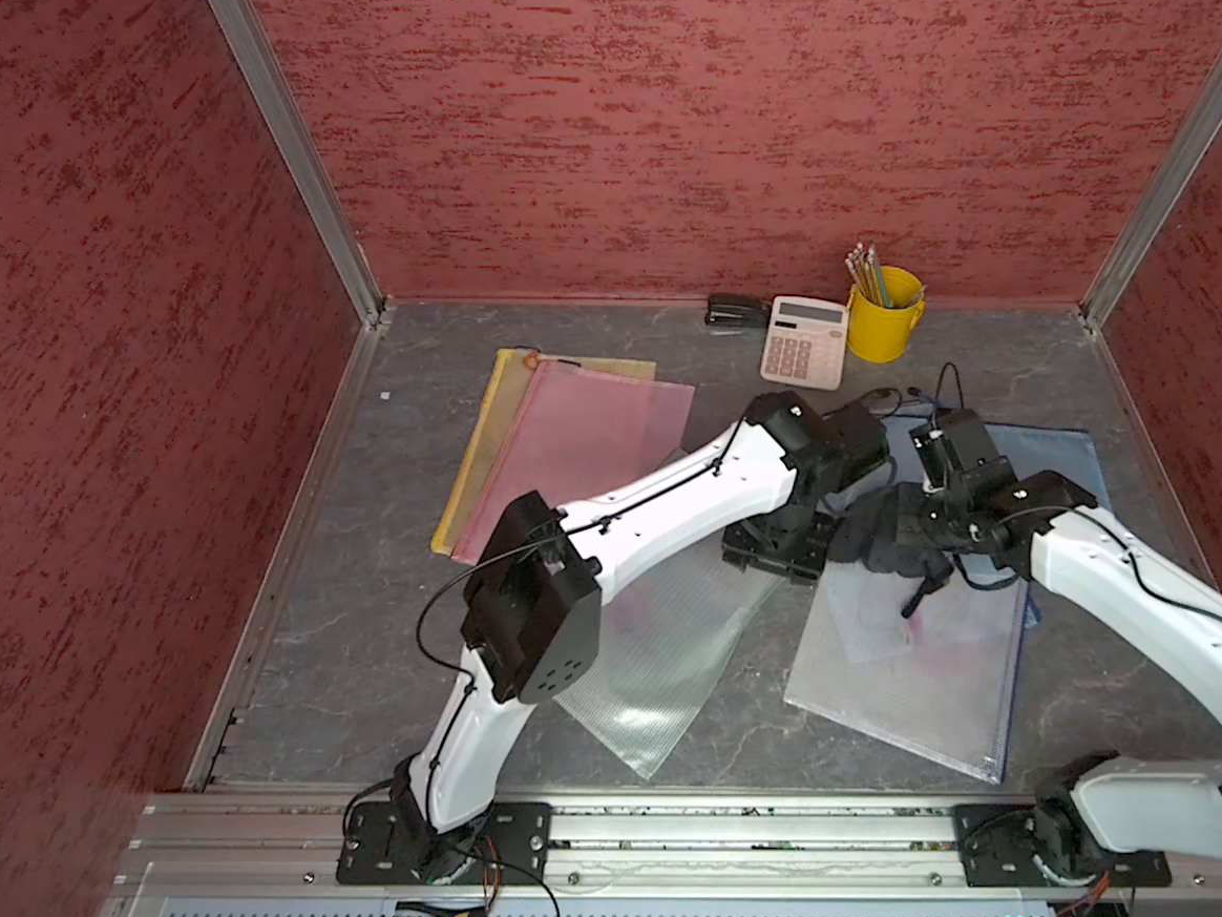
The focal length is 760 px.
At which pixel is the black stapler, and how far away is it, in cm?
(725, 313), 120.4 cm
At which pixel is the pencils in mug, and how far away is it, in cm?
(864, 266), 105.6 cm
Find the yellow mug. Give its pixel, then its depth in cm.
(879, 331), 112.3 cm
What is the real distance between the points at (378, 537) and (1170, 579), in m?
0.86
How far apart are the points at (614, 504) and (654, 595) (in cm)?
41.8
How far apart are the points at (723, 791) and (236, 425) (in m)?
0.70
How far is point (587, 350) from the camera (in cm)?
117.9
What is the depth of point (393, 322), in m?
1.22
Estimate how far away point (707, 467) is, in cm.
56.3
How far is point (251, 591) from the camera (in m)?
0.96
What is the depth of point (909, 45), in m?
0.92
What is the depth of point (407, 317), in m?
1.21
